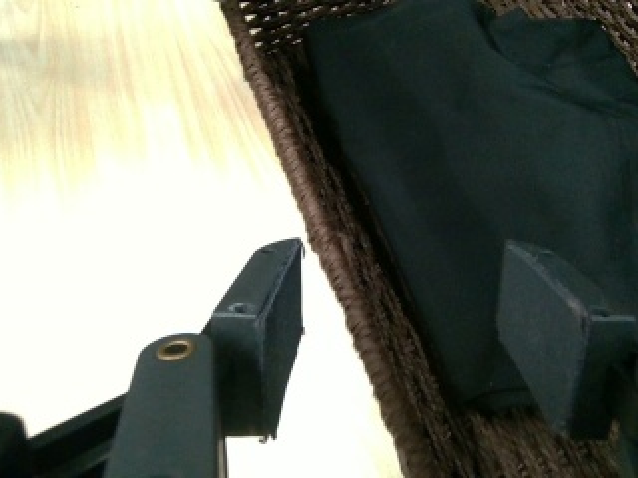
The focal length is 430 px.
Which of these is closer to the viewer: the point at (x=433, y=377) or the point at (x=188, y=136)? Answer: the point at (x=433, y=377)
Can you tell how far the cloth at (x=515, y=138) is from the camera? Give it in centimeters. Answer: about 23.2cm
What's the z-distance of the point at (x=300, y=24) from the camera? Give it in centimeters. Answer: about 32.4cm
Measure the straight-line distance from the point at (x=300, y=24) to the cloth at (x=515, y=138). Give it in centimeters. Answer: about 18.5cm
Camera-to-point at (x=527, y=297) range? Give it in centimeters. Answer: about 8.4cm
Using depth, how far is the point at (x=541, y=170) from the point at (x=188, y=136)? Give it in centimeters. Answer: about 25.3cm
Is the point at (x=110, y=391) out past 10cm from the camera? Answer: yep
